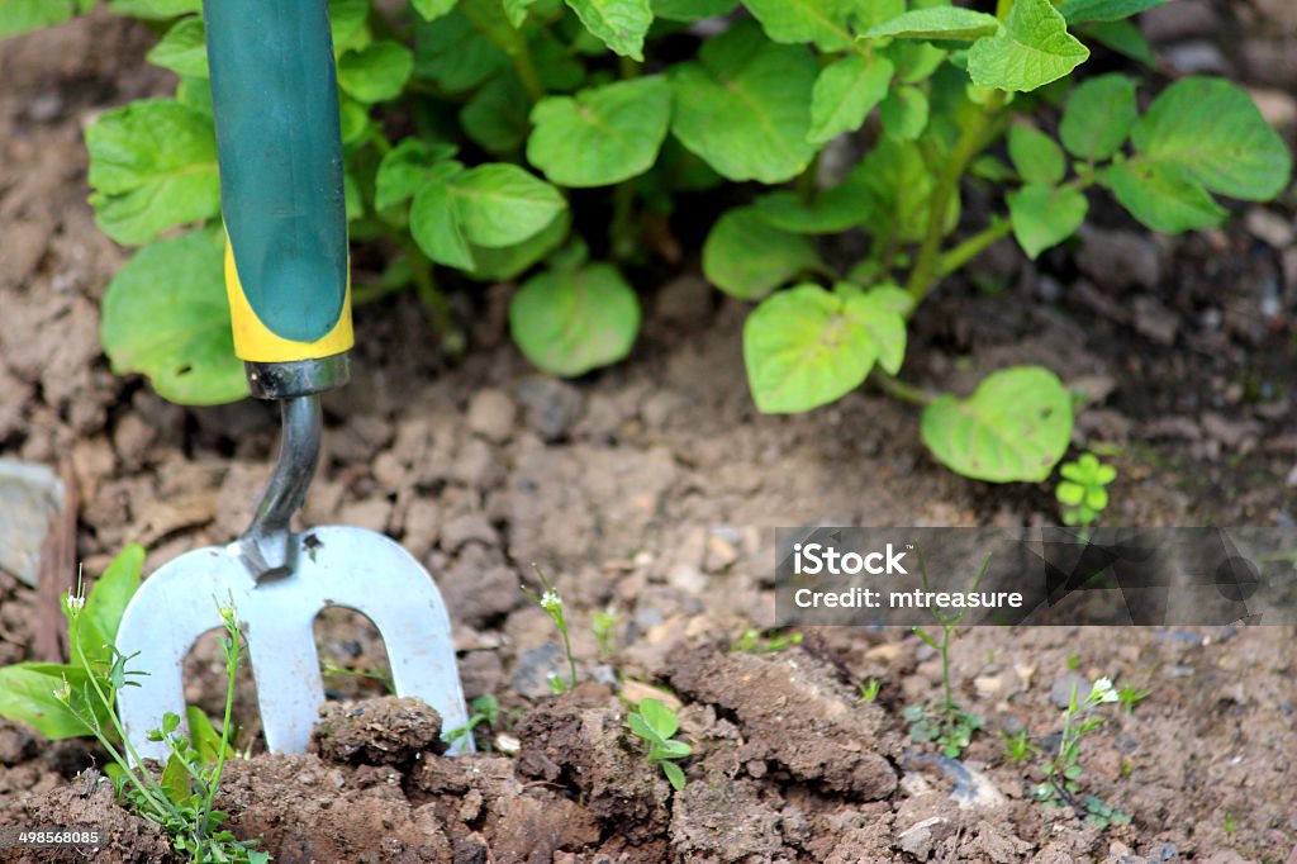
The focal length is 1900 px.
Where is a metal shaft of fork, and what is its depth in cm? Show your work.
Location: (284, 490)
Edges: (259, 582), (312, 393)
Apparent size = √((312 − 259)² + (582 − 393)²) = 196 px
Real size ≈ 5.2 cm
Distance from the camera = focal length × real size ÷ apparent size = 1900 × 5.2 ÷ 196 = 50.4 cm
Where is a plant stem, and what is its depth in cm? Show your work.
Location: (950, 186)
Edges: (911, 295), (996, 91)
Apparent size = √((996 − 911)² + (295 − 91)²) = 221 px
Real size ≈ 6.5 cm
Distance from the camera = focal length × real size ÷ apparent size = 1900 × 6.5 ÷ 221 = 55.9 cm
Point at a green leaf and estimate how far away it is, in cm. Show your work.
Location: (175, 321)
Edges: (156, 243), (196, 403)
Apparent size = √((196 − 156)² + (403 − 243)²) = 165 px
Real size ≈ 5.0 cm
Distance from the camera = focal length × real size ÷ apparent size = 1900 × 5.0 ÷ 165 = 57.6 cm
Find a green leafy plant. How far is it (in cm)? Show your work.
Location: (949, 711)
Edges: (922, 550), (942, 753)
Apparent size = √((942 − 922)² + (753 − 550)²) = 204 px
Real size ≈ 5.5 cm
Distance from the camera = focal length × real size ÷ apparent size = 1900 × 5.5 ÷ 204 = 51.2 cm
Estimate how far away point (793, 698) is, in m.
0.499
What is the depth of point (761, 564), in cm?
56.5
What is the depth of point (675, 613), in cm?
55.4
